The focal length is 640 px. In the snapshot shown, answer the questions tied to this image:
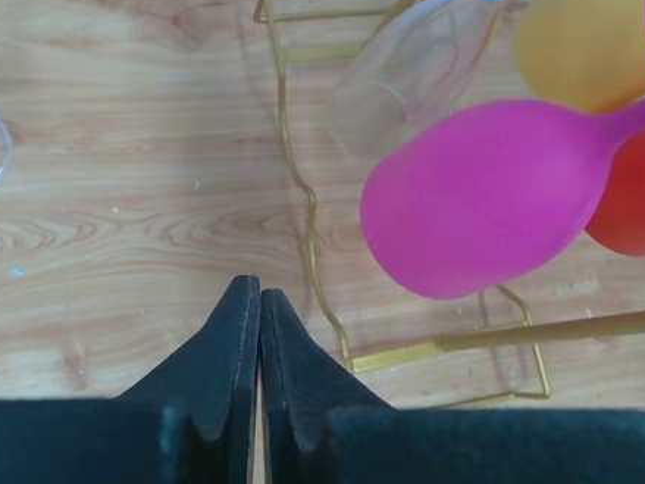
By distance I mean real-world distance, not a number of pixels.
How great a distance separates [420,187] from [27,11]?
0.367 m

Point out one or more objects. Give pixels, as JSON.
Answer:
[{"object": "pink glass", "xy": [495, 190]}, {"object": "wine glass rack", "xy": [567, 330]}, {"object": "yellow glass", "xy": [589, 44]}, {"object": "clear flute", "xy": [406, 81]}]

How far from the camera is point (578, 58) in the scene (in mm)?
336

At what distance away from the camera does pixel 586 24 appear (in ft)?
1.066

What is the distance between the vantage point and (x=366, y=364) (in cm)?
49.3

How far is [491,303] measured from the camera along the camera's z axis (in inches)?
20.97

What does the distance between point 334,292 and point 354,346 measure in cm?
4.4

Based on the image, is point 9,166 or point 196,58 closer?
point 9,166

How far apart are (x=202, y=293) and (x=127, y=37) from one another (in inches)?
8.34

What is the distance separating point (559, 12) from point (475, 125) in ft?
0.407

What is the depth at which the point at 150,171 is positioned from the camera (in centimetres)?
47.2

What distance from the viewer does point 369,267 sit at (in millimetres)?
509

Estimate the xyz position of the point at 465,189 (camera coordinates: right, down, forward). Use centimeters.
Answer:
(5.6, -2.1, 25.9)

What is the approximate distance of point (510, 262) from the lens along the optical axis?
26.9cm

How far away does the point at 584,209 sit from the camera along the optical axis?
25.4 cm

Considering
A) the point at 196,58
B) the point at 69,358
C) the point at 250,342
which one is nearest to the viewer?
the point at 250,342

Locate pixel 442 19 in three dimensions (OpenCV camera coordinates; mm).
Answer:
(61, -113, 326)

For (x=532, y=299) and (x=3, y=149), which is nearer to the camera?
(x=3, y=149)
